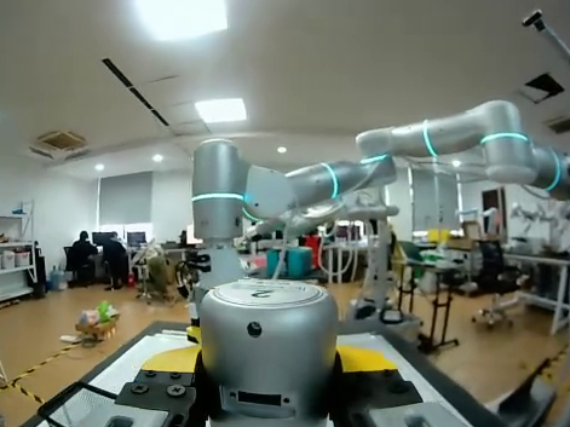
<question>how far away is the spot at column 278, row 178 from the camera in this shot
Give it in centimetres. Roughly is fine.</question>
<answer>53 centimetres.</answer>
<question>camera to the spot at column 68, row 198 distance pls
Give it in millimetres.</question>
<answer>3949 millimetres.</answer>
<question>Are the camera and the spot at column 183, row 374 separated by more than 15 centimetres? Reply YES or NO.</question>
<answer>NO.</answer>
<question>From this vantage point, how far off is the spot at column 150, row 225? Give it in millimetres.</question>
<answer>4767 millimetres.</answer>
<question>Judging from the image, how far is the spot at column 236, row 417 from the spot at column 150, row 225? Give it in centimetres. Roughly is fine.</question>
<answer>545 centimetres.</answer>
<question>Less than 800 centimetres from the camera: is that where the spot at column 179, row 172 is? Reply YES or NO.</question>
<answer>YES.</answer>
